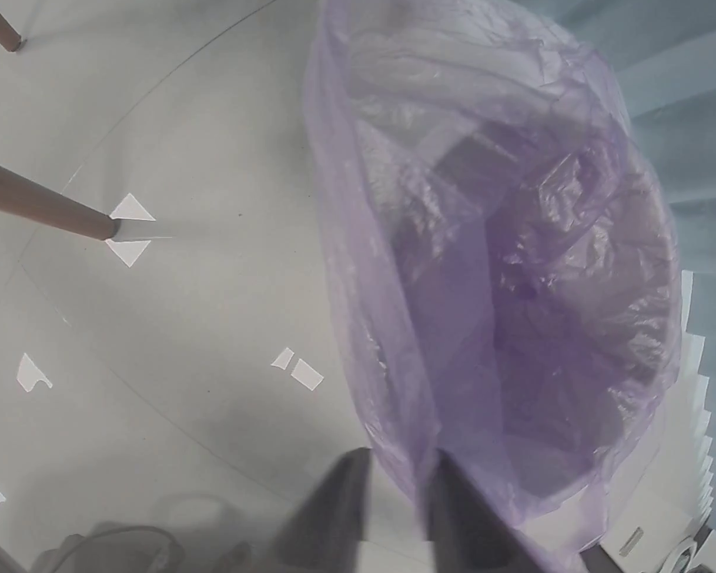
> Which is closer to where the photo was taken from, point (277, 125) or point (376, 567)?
Point (277, 125)
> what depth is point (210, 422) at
Approximately 31.6 centimeters
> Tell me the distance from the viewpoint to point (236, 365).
Approximately 31.9 centimeters
